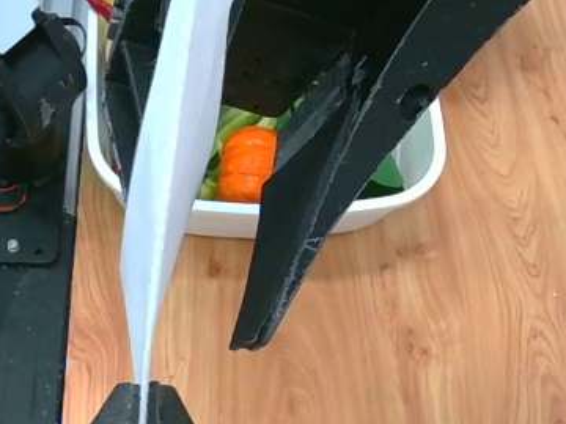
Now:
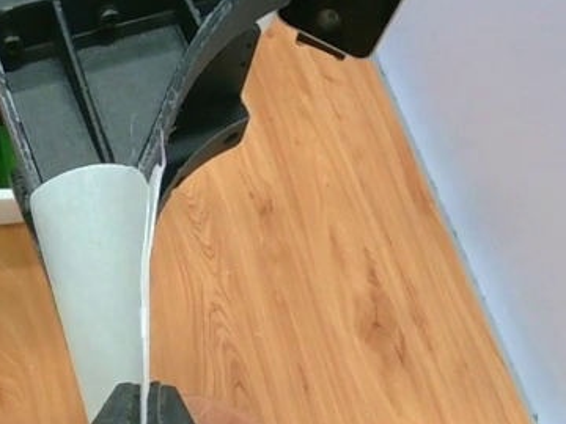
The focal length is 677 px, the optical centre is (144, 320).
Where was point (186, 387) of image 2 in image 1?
[490, 421]
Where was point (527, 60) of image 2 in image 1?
out of view
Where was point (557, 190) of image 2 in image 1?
out of view
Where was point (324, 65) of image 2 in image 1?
out of view
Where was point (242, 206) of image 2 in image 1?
out of view
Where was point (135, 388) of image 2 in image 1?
on the gripper
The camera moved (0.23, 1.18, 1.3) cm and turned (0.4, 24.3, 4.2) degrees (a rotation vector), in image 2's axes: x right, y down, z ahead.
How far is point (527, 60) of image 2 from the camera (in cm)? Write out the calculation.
Same point in image 1: out of view, so can't triangulate
Depth by eye ≈ 70.5 cm
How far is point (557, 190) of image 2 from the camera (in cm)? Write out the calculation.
Same point in image 1: out of view, so can't triangulate
Depth by eye ≈ 68.1 cm
